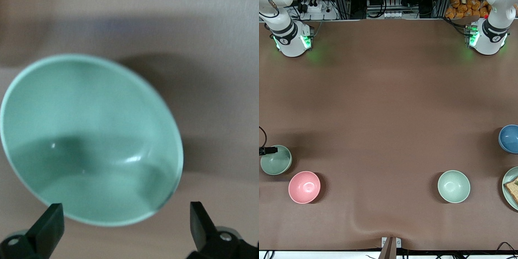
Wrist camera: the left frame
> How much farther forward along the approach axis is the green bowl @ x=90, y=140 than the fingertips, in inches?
1.6 in in the pointing direction.
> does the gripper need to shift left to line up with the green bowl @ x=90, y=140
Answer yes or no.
Yes.
